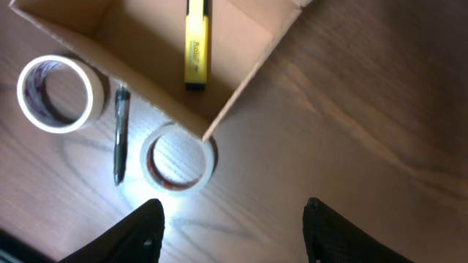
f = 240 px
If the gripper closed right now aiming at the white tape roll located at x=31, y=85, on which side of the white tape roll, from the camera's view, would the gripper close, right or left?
right
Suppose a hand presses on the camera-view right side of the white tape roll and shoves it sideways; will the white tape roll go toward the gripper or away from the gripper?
away from the gripper
